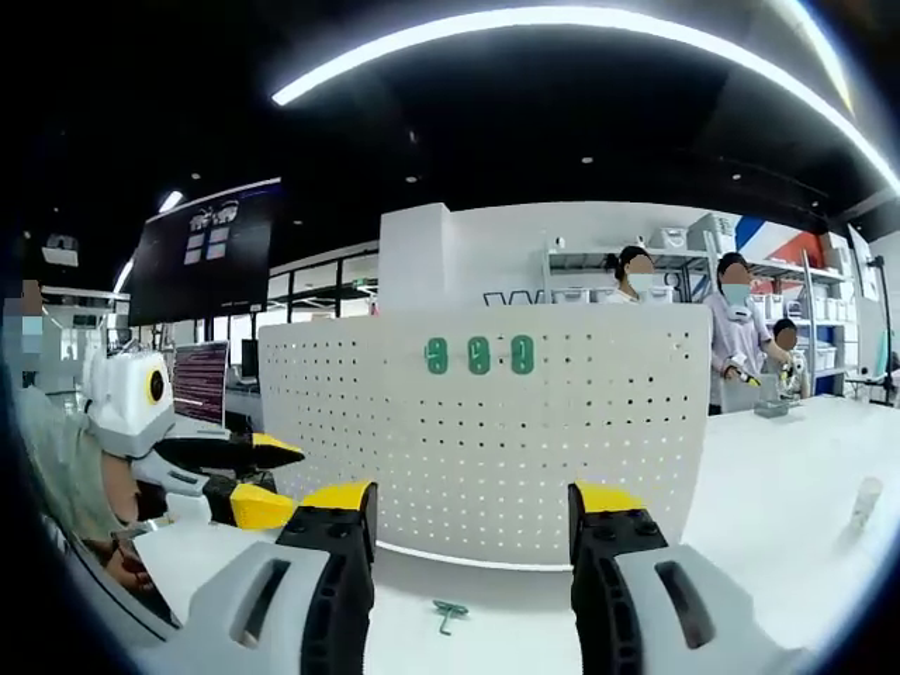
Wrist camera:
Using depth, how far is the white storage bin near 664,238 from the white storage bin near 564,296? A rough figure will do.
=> 1115 mm
